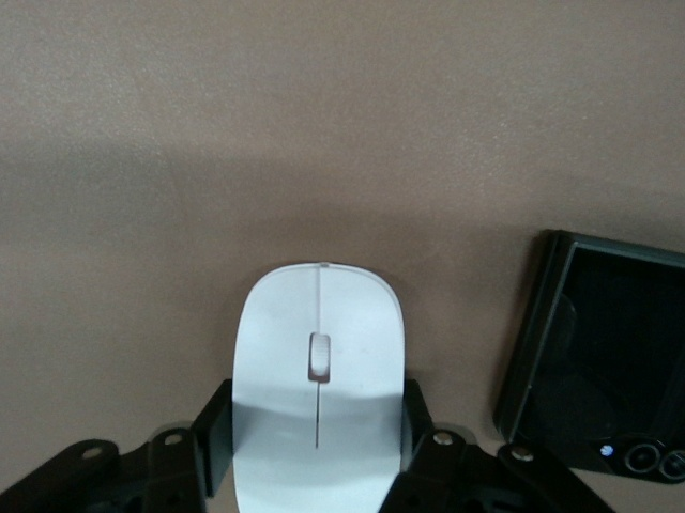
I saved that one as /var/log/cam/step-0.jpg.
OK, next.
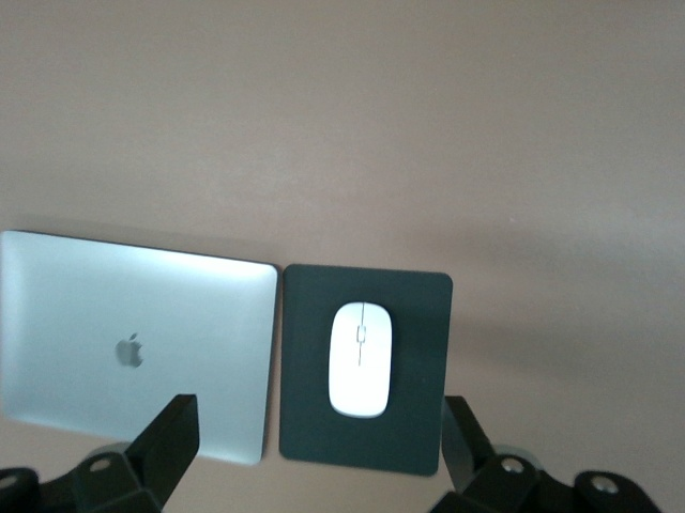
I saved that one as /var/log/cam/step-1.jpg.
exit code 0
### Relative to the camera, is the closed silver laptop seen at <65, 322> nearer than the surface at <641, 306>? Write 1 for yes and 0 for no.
0

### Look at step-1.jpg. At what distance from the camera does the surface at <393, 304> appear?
39.8 cm

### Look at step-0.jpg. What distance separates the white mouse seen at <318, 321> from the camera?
13.4 cm

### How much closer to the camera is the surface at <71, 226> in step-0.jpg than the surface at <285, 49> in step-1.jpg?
24.2 cm

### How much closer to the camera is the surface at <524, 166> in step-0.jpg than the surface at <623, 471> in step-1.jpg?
25.6 cm

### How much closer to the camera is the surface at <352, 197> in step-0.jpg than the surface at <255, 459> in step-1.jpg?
28.5 cm

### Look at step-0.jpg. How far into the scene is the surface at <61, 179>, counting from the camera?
13.8 cm

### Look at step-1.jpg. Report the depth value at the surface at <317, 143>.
38.9 cm

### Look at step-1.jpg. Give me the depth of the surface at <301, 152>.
39.2 cm

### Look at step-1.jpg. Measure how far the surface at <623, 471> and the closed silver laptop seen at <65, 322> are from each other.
57.8 cm

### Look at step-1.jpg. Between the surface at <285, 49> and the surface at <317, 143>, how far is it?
9.1 cm

